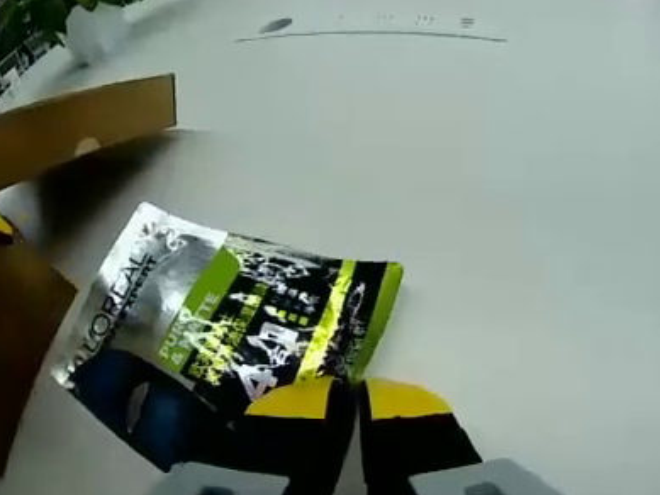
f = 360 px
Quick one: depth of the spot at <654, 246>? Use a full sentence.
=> Relative to the camera, the spot at <654, 246> sits at a depth of 12 cm.
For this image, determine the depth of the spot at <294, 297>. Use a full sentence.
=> Looking through the camera, the spot at <294, 297> is about 15 cm away.
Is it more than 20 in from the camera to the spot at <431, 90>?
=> no
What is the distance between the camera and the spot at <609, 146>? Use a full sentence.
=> The camera is separated from the spot at <609, 146> by 16 cm.
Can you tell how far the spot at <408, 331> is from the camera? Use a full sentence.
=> From the lens, the spot at <408, 331> is about 13 cm away.
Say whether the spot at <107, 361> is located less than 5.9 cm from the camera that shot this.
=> no
